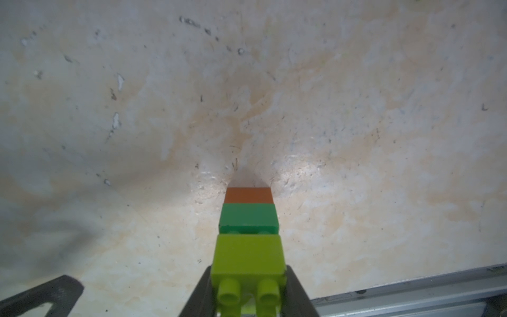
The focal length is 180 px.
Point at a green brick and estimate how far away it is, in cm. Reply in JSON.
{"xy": [243, 218], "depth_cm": 8.6}
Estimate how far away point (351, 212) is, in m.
0.127
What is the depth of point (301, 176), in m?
0.114
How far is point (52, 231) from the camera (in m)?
0.125
